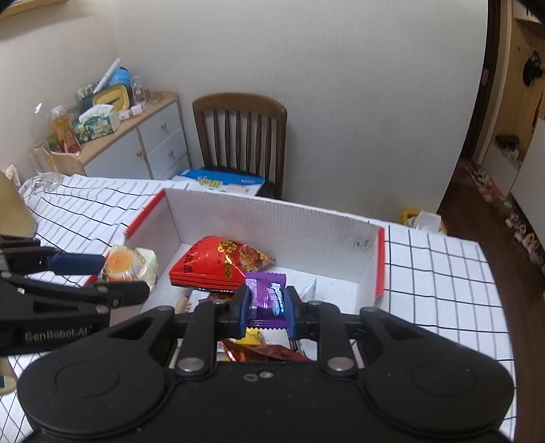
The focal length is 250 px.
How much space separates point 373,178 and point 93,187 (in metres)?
1.046

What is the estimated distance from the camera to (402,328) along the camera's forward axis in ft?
0.240

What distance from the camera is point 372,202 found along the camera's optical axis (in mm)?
1120

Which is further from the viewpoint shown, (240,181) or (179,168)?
(179,168)

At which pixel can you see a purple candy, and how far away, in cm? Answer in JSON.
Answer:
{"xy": [267, 300], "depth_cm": 13.2}

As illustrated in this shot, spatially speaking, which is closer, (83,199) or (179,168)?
(83,199)

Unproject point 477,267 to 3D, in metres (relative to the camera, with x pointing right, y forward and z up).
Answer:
(0.355, 0.316, -0.060)

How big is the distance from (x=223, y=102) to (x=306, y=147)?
392 mm

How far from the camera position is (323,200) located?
3.901ft

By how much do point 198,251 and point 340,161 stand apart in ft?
2.944

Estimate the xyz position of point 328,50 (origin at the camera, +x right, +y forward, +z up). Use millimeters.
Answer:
(218, 711, 648)

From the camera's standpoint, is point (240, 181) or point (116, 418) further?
point (240, 181)

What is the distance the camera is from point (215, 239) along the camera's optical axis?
291mm

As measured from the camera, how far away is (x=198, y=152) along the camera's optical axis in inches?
45.52

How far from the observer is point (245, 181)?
101.0cm

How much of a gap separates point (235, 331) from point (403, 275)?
1.023 feet

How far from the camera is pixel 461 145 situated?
2.570ft

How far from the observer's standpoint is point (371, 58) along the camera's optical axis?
68.6 centimetres
